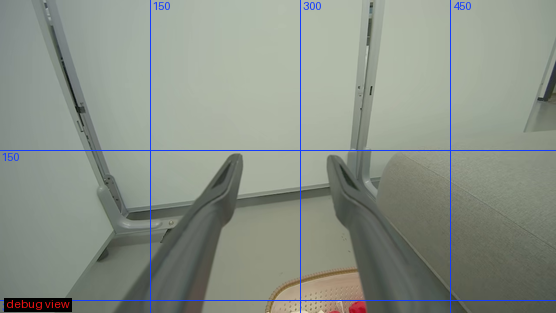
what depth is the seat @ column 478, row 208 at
41.7 cm
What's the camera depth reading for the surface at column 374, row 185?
97.5 cm
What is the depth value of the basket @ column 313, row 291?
48.1 cm
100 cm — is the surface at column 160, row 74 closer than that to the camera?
yep
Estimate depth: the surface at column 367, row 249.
6.6 cm
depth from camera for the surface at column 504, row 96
95.9 cm
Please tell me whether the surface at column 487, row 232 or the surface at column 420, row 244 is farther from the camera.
the surface at column 420, row 244
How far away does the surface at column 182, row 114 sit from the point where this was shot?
74.3 cm
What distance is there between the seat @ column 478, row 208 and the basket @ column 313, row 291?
39.1 cm
